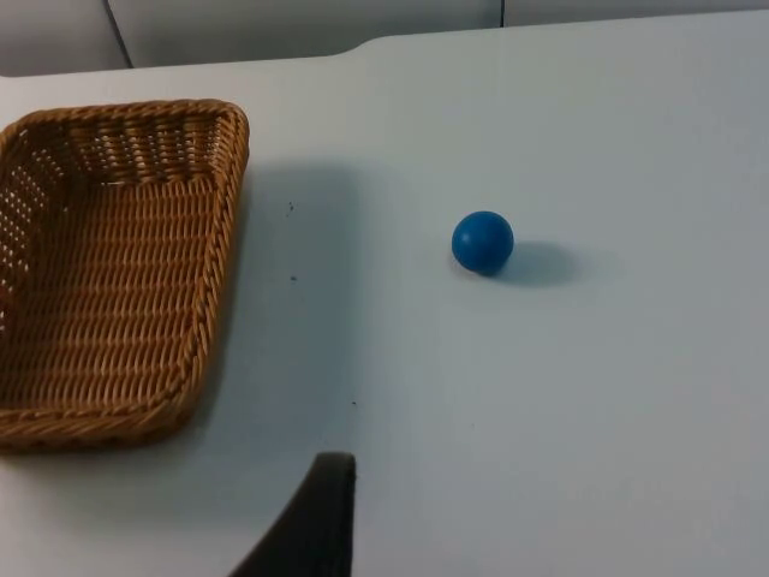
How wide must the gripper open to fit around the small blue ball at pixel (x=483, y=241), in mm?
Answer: 42 mm
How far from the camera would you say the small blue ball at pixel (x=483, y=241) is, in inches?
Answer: 19.1 in
